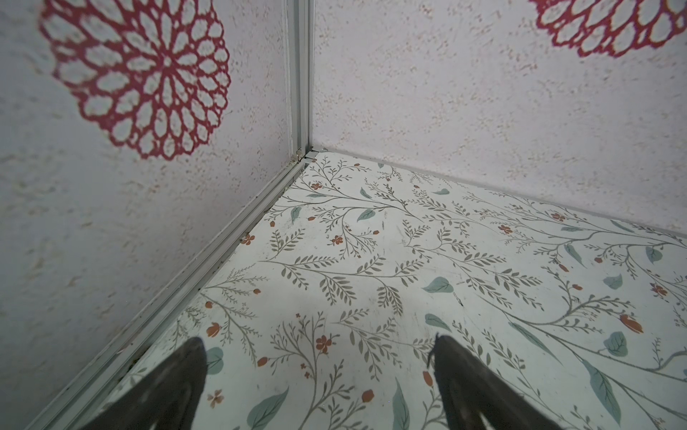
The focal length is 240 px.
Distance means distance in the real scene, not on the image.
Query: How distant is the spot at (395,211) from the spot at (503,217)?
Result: 0.149 metres
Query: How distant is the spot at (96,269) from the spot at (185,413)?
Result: 0.208 metres
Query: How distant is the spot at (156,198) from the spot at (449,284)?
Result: 0.318 metres
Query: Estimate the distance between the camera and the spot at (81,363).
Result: 0.223 metres
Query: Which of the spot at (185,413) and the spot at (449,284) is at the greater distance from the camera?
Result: the spot at (449,284)
